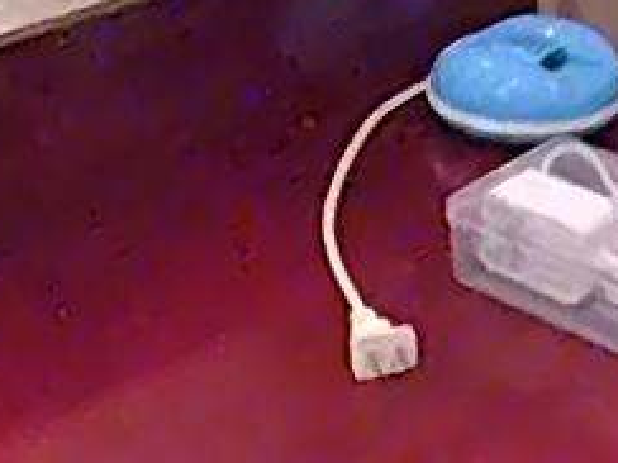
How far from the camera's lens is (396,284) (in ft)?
2.36

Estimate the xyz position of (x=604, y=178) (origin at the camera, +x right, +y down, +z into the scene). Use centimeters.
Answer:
(14.4, -2.6, 73.6)

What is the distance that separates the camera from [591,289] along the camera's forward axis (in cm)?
68.2

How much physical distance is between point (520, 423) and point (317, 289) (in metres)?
0.11

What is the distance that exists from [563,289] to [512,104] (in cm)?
19.5

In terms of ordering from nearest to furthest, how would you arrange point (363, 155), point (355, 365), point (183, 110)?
point (355, 365), point (183, 110), point (363, 155)

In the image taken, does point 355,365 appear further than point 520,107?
No

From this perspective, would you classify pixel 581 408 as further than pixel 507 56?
No

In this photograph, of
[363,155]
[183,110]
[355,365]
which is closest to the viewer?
[355,365]

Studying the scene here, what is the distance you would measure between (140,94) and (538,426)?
242 mm

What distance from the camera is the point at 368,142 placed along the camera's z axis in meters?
0.85

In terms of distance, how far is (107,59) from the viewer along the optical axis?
0.71m

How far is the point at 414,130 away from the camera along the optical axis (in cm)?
87.7

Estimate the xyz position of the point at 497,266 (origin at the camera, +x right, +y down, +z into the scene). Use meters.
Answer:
(0.088, 0.017, 0.704)

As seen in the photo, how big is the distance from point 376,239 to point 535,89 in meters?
0.15

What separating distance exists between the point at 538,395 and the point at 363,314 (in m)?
0.09

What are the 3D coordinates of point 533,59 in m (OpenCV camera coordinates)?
(0.128, -0.098, 0.871)

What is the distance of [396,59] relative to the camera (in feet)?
3.20

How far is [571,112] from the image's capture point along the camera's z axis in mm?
849

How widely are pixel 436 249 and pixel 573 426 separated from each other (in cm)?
11.1

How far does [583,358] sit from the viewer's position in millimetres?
686

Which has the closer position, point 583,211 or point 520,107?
point 583,211

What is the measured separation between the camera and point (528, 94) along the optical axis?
2.816ft
